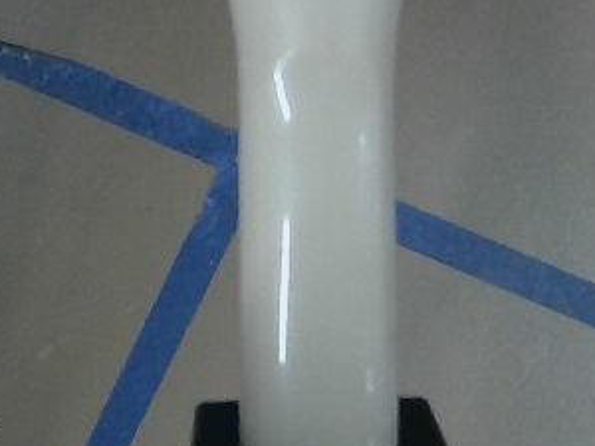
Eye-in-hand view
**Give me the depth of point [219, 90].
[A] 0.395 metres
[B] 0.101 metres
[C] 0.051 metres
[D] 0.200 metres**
[D] 0.200 metres

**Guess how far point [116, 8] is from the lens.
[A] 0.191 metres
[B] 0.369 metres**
[A] 0.191 metres

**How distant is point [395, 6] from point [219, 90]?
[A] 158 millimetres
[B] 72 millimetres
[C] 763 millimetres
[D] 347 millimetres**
[B] 72 millimetres

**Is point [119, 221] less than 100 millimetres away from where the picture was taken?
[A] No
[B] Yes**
[A] No

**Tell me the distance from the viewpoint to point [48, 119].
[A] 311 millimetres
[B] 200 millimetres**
[B] 200 millimetres

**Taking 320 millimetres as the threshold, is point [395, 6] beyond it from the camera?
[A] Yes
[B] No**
[B] No

